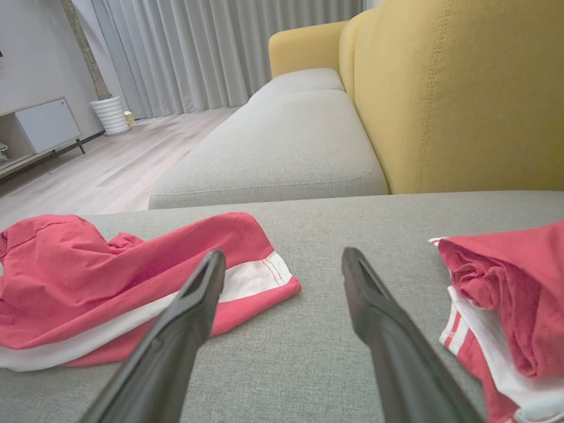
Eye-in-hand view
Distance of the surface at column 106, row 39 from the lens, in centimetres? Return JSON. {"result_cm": 350.6}
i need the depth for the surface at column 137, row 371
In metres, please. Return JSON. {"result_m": 0.060}
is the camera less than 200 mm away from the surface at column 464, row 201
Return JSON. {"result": false}
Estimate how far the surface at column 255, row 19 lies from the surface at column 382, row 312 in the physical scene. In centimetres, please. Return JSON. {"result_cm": 389.7}
